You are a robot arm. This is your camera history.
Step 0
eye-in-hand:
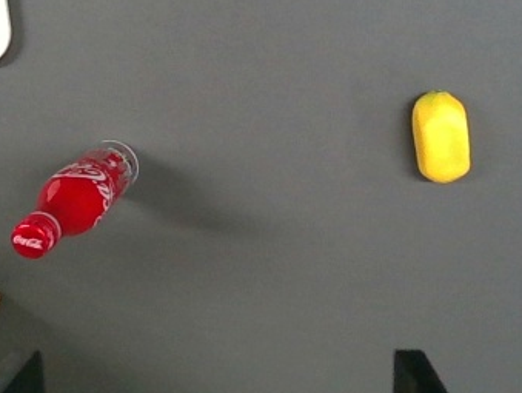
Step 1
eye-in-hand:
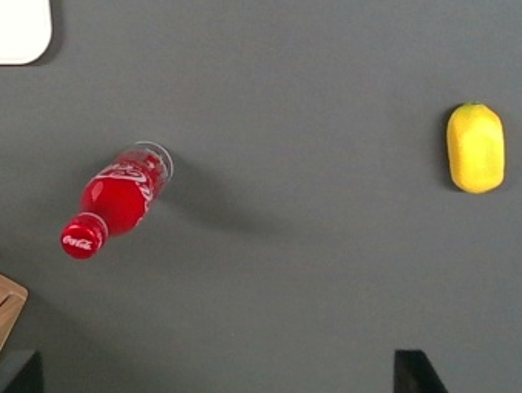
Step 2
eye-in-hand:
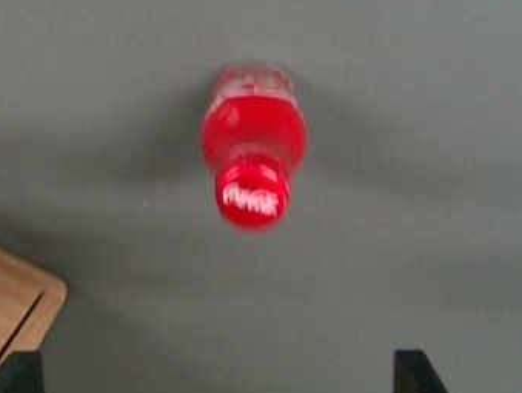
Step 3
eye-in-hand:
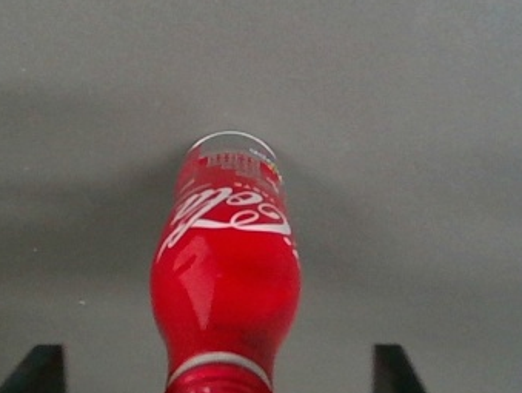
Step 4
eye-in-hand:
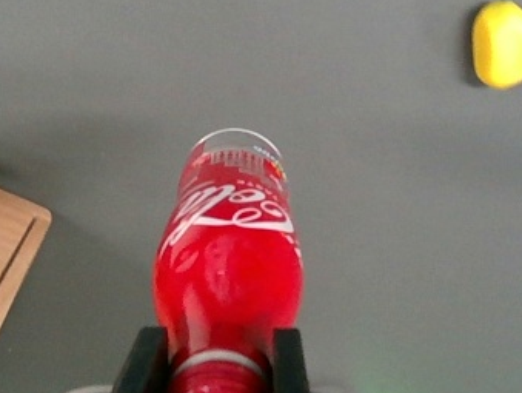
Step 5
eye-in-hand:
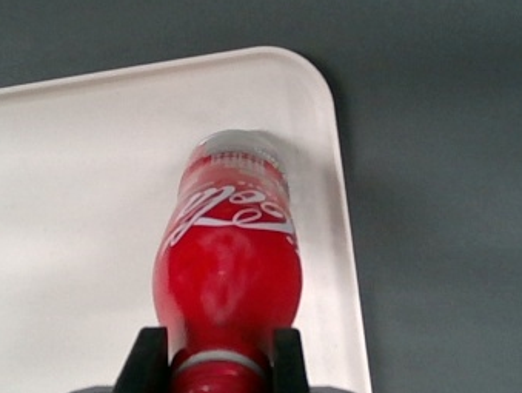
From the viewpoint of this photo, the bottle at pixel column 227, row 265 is 17 centimeters away.
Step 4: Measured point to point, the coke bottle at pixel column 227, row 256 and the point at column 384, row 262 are 53 centimeters apart.
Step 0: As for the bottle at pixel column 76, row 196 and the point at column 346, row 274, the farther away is the point at column 346, row 274.
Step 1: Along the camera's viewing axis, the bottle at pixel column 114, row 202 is 45 centimeters out.
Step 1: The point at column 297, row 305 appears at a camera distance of 62 centimeters.
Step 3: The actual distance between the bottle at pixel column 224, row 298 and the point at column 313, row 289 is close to 17 centimeters.
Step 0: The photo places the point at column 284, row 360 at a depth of 64 centimeters.
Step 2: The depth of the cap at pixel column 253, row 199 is 22 centimeters.
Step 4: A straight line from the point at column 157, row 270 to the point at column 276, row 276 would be 4 centimeters long.
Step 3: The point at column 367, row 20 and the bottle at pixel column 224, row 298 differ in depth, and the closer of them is the bottle at pixel column 224, row 298.
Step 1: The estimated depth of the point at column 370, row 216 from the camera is 59 centimeters.
